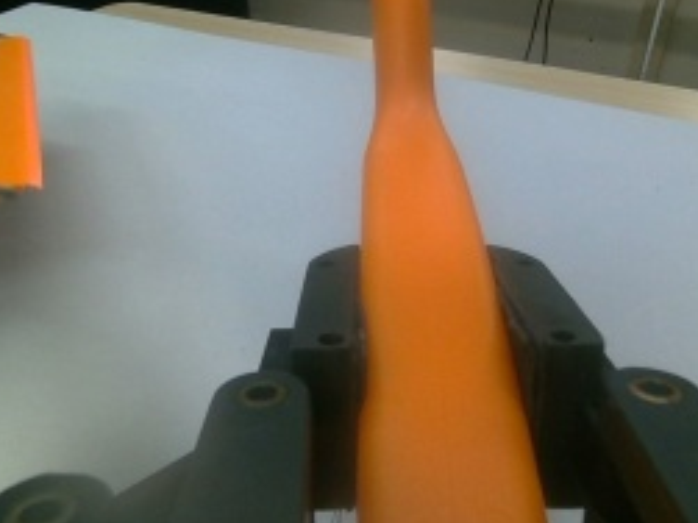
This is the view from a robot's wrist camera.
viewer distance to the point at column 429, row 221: 4.2 inches.
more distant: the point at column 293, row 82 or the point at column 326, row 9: The point at column 326, row 9.
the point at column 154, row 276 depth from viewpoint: 9.6 inches.
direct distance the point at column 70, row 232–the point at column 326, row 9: 56.8 inches.
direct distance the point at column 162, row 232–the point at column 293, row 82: 6.8 inches.
